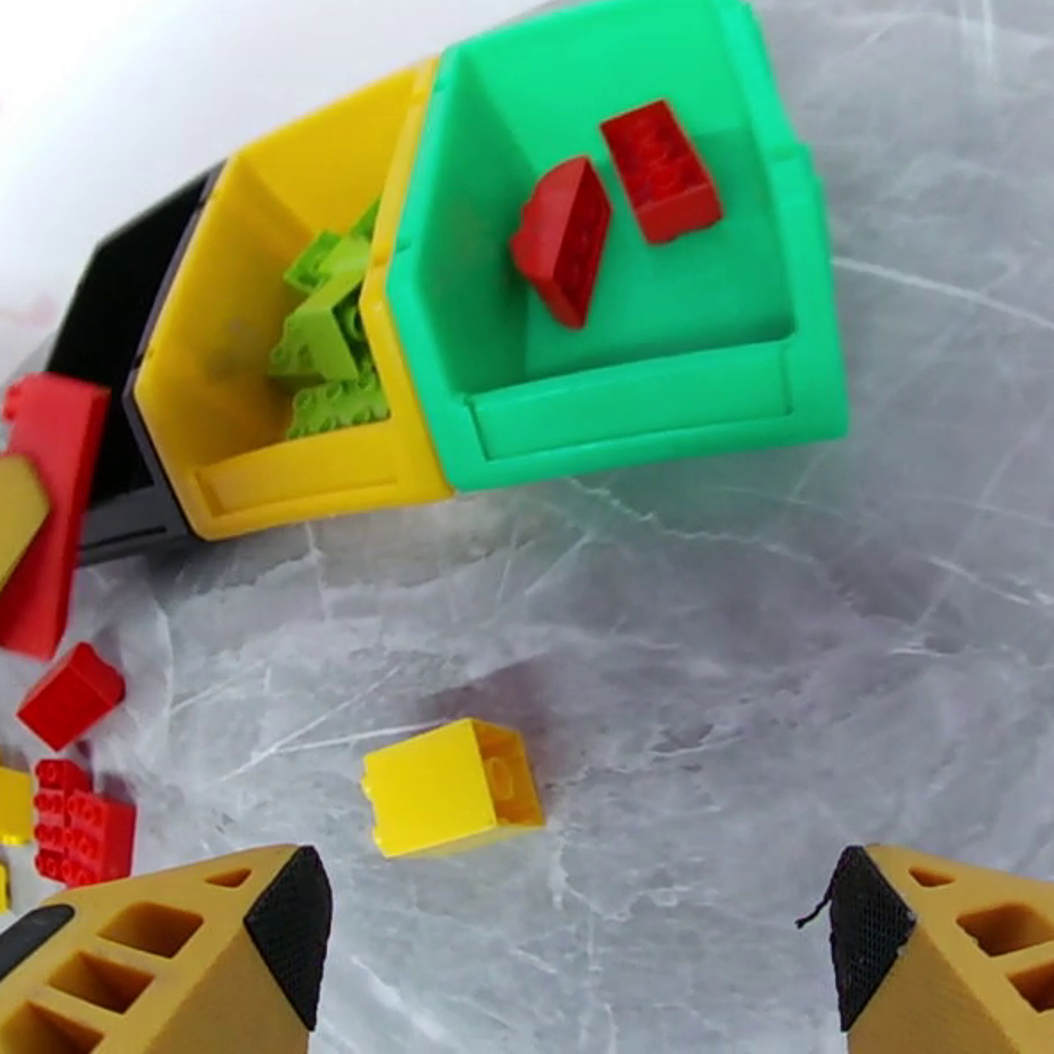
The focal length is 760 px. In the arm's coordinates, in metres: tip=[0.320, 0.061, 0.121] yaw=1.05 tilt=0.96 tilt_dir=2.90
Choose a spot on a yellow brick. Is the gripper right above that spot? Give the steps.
Yellow brick: pixel (2, 793)
Where the gripper would land: (738, 859)
Offset right in the picture ≈ -0.376 m
Offset up in the picture ≈ -0.004 m
Picture right, in the arm's axes = (cos(yaw), sin(yaw)) = (cos(1.05), sin(1.05)) = (0.498, 0.867)
Picture up, in the arm's axes = (-sin(yaw), cos(yaw)) = (-0.867, 0.498)
Move = offset right * picture right + offset up * picture up = -0.376 * (0.498, 0.867) + (-0.004) * (-0.867, 0.498) = (-0.184, -0.328) m
Target = tip + move = (0.320, 0.061) + (-0.184, -0.328) = (0.136, -0.267) m
Length of the move = sqrt((-0.184)^2 + (-0.328)^2) = 0.376 m
Lined up (within 0.02 m)? 0.376 >= 0.02, so no
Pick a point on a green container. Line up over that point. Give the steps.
Green container: pixel (752, 279)
Where the gripper would land: (738, 859)
Offset right in the picture ≈ 0.025 m
Offset up in the picture ≈ 0.188 m
Picture right, in the arm's axes = (cos(yaw), sin(yaw)) = (cos(1.05), sin(1.05)) = (0.498, 0.867)
Picture up, in the arm's axes = (-sin(yaw), cos(yaw)) = (-0.867, 0.498)
Move = offset right * picture right + offset up * picture up = 0.025 * (0.498, 0.867) + 0.188 * (-0.867, 0.498) = (-0.151, 0.115) m
Target = tip + move = (0.320, 0.061) + (-0.151, 0.115) = (0.169, 0.176) m
Length of the move = sqrt((-0.151)^2 + 0.115^2) = 0.190 m
Already lined up (within 0.02 m)? 0.190 >= 0.02, so no
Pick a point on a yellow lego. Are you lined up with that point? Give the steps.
Yellow lego: pixel (452, 790)
Where the gripper would land: (738, 859)
Offset right in the picture ≈ -0.071 m
Offset up in the picture ≈ 0.021 m
Picture right, in the arm's axes = (cos(yaw), sin(yaw)) = (cos(1.05), sin(1.05)) = (0.498, 0.867)
Picture up, in the arm's axes = (-sin(yaw), cos(yaw)) = (-0.867, 0.498)
Move = offset right * picture right + offset up * picture up = -0.071 * (0.498, 0.867) + 0.021 * (-0.867, 0.498) = (-0.054, -0.051) m
Target = tip + move = (0.320, 0.061) + (-0.054, -0.051) = (0.266, 0.010) m
Length of the move = sqrt((-0.054)^2 + (-0.051)^2) = 0.074 m
Lined up (within 0.02 m)? 0.074 >= 0.02, so no
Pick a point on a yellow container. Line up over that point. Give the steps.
Yellow container: pixel (208, 402)
Where the gripper would land: (738, 859)
Offset right in the picture ≈ -0.183 m
Offset up in the picture ≈ 0.165 m
Picture right, in the arm's axes = (cos(yaw), sin(yaw)) = (cos(1.05), sin(1.05)) = (0.498, 0.867)
Picture up, in the arm's axes = (-sin(yaw), cos(yaw)) = (-0.867, 0.498)
Move = offset right * picture right + offset up * picture up = -0.183 * (0.498, 0.867) + 0.165 * (-0.867, 0.498) = (-0.234, -0.076) m
Target = tip + move = (0.320, 0.061) + (-0.234, -0.076) = (0.086, -0.015) m
Length of the move = sqrt((-0.234)^2 + (-0.076)^2) = 0.246 m
Already lined up (within 0.02 m)? 0.246 >= 0.02, so no
